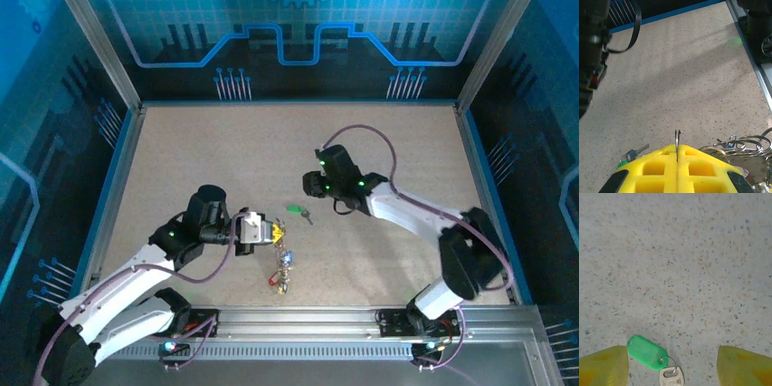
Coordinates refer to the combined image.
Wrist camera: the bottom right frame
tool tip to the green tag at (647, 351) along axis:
3.9in.
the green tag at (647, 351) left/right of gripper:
Left.
